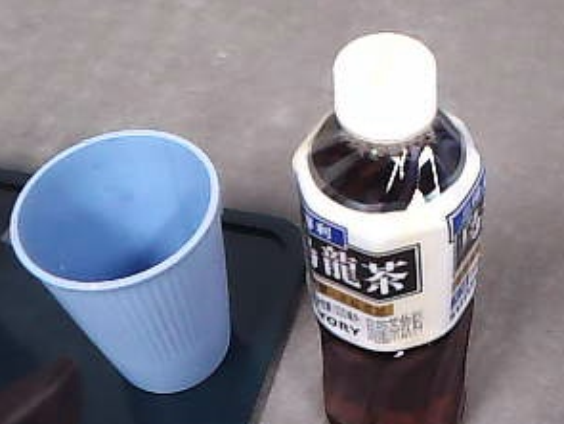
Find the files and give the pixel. not visible
What is the distance between the camera and the spot at (299, 94) in mm? Number only. 532
Depth difference? the spot at (215, 111) vs. the spot at (14, 344). (in mm) Number only. 95
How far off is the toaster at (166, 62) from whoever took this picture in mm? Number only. no toaster in this image
